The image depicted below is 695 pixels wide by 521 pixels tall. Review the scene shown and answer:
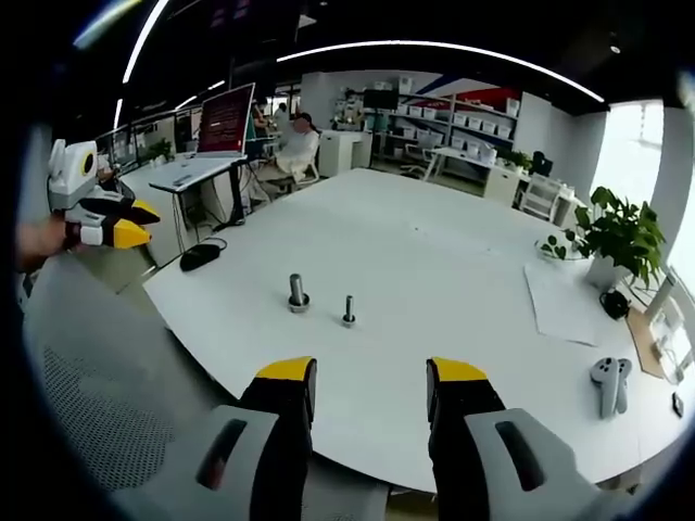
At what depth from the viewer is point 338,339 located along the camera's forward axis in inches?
12.72

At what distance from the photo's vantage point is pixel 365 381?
0.881 ft

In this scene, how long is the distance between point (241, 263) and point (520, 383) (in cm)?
58.1

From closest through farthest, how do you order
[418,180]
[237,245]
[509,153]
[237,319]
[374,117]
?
[237,319], [237,245], [418,180], [509,153], [374,117]

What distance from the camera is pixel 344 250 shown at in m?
0.523

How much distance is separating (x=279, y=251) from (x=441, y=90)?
19.829 feet

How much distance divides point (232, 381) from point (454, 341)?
337 millimetres

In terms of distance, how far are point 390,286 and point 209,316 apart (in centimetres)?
34.2

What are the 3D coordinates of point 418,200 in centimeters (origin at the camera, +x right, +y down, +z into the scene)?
(22.2, -23.2, 86.5)

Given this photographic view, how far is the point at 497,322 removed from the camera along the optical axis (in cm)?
36.0

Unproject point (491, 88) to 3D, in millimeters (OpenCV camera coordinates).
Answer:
(3113, -4119, 3664)

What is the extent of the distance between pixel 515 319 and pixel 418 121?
581.7 centimetres

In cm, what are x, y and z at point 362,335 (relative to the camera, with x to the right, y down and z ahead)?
(0.0, 11.7, 33.3)

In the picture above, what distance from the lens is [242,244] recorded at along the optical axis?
0.511 metres

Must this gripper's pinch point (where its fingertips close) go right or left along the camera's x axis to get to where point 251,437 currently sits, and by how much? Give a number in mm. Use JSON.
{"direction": "left", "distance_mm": 43}

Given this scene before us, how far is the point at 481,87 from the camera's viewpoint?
3778mm

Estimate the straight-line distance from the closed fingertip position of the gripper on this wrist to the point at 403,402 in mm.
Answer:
178

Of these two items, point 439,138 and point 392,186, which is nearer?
point 392,186

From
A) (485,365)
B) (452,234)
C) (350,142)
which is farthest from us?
(350,142)

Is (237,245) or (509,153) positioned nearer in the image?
(237,245)

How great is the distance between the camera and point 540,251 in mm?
614

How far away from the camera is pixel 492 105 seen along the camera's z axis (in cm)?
388.4

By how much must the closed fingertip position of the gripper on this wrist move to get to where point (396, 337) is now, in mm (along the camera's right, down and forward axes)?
(42, 65, 207)

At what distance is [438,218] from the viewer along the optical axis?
0.726 meters

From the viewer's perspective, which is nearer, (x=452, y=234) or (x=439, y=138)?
(x=452, y=234)

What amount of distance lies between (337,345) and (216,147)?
767mm

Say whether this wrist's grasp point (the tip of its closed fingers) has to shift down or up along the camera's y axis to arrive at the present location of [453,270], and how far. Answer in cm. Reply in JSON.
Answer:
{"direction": "up", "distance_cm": 2.8}
